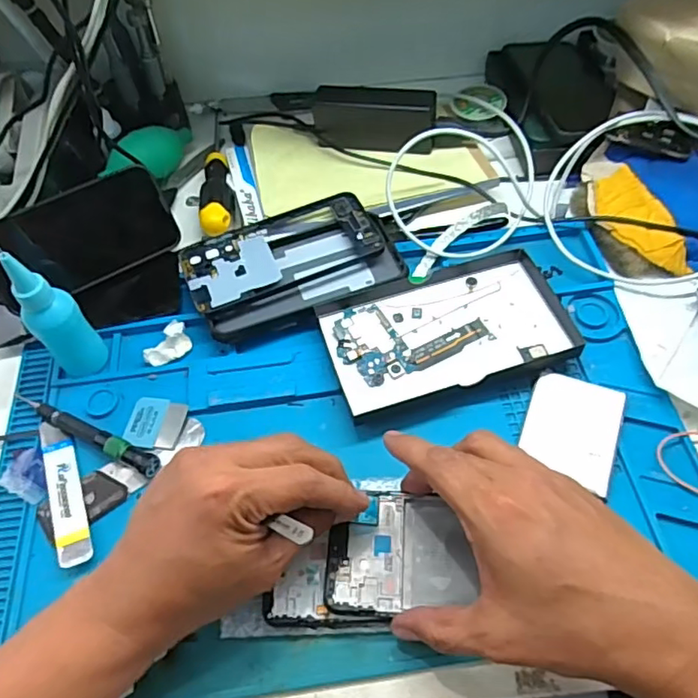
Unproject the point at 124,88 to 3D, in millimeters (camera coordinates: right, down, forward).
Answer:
(-210, -244, 544)

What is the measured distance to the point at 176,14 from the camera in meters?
0.585

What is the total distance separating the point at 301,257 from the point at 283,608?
26.9cm

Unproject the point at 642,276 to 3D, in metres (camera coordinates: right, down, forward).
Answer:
(0.243, -0.060, 0.481)

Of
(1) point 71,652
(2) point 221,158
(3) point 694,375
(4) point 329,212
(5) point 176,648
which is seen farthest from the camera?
(2) point 221,158

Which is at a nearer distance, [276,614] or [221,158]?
[276,614]

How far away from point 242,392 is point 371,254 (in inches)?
6.09

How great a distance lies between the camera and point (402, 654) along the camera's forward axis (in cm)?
33.6

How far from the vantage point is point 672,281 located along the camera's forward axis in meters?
0.476

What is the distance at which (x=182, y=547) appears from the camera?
284 mm

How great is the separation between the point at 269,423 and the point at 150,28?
1.257 feet

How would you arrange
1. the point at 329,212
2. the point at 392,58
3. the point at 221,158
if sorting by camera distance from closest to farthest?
1. the point at 329,212
2. the point at 221,158
3. the point at 392,58

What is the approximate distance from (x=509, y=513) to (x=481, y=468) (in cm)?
3.2

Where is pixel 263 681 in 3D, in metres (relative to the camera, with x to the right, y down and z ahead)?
(-0.049, 0.192, 0.335)

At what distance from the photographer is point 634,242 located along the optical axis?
0.475 m

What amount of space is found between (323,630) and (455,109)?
49.0 cm

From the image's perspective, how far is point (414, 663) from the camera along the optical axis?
333mm

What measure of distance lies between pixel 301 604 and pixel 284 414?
0.132 m

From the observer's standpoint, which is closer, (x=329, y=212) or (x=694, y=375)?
(x=694, y=375)

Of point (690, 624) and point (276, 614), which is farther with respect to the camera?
point (276, 614)

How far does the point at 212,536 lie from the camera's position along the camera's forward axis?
0.937ft

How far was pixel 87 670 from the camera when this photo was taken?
0.906 feet

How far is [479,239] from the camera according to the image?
1.652ft
